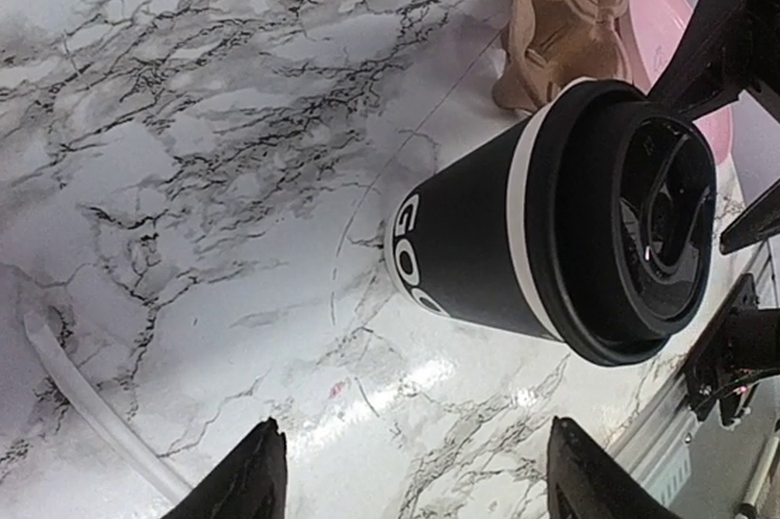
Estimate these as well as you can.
1. Which half of the frame is the better place to drop a tool that must not touch the brown cup carrier at [561, 38], right or left?
left
2. To push the brown cup carrier at [561, 38] toward the gripper, which side of it should your hand go on, left or right, as seen from the camera?
right
